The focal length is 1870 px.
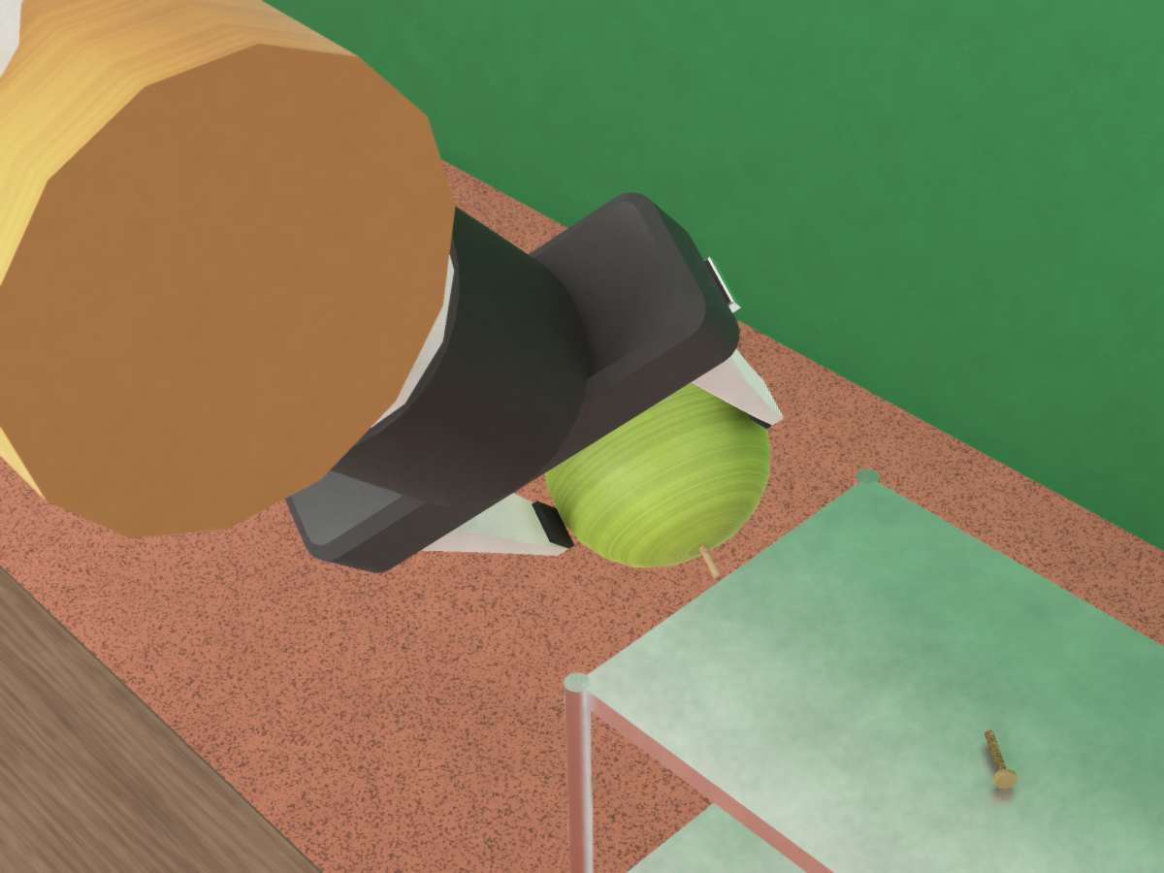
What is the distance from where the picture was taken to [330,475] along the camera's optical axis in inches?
17.68

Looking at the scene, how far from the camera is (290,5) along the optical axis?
3396 millimetres

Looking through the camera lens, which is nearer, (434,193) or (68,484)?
(68,484)

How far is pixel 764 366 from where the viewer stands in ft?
9.09

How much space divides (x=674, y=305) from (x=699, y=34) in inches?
90.11

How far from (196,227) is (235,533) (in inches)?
89.14

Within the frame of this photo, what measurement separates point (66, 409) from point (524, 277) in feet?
0.48

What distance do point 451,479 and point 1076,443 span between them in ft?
7.12

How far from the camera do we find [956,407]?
8.532ft

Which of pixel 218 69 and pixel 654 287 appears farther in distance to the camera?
pixel 654 287

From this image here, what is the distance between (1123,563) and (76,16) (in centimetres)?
229.6

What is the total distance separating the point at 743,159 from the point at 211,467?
2.45 meters

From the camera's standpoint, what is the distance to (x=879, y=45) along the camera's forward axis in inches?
94.75

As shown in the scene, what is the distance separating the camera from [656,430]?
1.733ft

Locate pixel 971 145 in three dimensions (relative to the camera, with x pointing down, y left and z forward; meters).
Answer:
(-0.369, -0.493, 2.369)

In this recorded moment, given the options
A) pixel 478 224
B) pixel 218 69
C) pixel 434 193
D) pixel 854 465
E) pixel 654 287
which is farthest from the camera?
pixel 854 465

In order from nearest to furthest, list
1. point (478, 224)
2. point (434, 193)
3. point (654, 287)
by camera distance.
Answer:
point (434, 193)
point (478, 224)
point (654, 287)

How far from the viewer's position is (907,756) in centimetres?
119.4

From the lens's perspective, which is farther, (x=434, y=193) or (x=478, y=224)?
(x=478, y=224)

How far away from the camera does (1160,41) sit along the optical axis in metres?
2.10

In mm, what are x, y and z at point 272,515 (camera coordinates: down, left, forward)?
(107, 418, 2522)

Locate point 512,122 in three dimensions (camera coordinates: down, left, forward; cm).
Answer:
(-51.3, 11.3, 306.1)

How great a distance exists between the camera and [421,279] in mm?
308
